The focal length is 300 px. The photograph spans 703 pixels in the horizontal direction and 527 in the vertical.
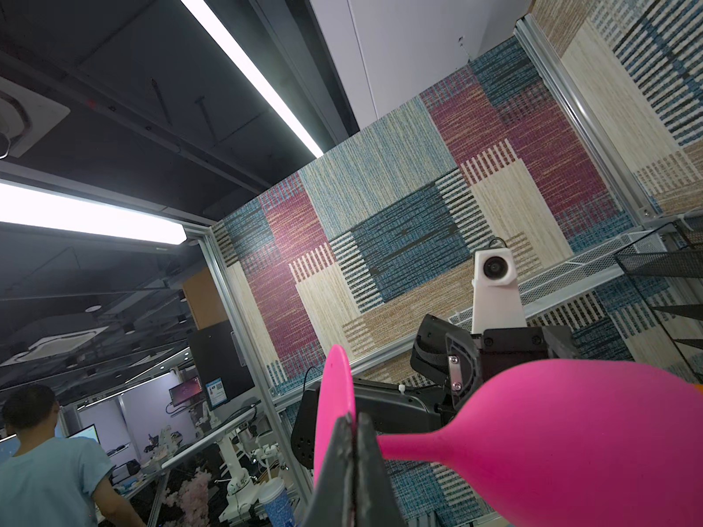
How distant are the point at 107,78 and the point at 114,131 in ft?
1.164

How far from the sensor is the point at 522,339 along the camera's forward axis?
286 mm

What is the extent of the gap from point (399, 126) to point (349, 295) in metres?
0.454

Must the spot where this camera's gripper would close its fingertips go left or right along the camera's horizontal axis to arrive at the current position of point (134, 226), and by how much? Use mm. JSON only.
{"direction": "left", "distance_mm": 475}

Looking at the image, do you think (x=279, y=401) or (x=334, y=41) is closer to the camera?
(x=279, y=401)

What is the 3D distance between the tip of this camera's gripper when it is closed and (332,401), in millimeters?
18

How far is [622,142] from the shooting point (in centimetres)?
65.6

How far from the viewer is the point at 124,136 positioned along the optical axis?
240.9 centimetres

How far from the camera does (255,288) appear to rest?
883 millimetres

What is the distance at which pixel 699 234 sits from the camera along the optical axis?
55.2 centimetres

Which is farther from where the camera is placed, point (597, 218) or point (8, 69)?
point (8, 69)

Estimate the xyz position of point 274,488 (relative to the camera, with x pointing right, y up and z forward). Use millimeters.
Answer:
(-259, -703, 999)

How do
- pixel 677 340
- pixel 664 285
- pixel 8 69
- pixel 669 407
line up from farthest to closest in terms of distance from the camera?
pixel 8 69
pixel 664 285
pixel 677 340
pixel 669 407

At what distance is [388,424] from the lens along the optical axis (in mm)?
436

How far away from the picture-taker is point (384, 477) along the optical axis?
0.068 m

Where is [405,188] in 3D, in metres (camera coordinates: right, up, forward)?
(0.146, 0.191, 0.803)

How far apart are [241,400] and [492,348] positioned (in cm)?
96.2

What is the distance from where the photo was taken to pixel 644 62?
52.6 cm

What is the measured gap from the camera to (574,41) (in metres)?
0.639

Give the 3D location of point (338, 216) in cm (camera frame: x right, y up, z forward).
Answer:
(-3.7, 12.5, 83.8)

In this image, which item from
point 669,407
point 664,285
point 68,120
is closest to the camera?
point 669,407

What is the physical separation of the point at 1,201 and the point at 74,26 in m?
2.192

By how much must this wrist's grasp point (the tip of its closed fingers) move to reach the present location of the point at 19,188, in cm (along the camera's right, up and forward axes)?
(-51.9, 15.9, 36.5)

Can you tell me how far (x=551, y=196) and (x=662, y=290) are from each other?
308 millimetres

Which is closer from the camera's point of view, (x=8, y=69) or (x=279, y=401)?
(x=279, y=401)

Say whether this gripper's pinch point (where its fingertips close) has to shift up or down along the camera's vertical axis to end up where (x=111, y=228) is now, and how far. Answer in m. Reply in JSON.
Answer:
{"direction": "up", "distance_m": 0.116}

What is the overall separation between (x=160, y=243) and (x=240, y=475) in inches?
43.15
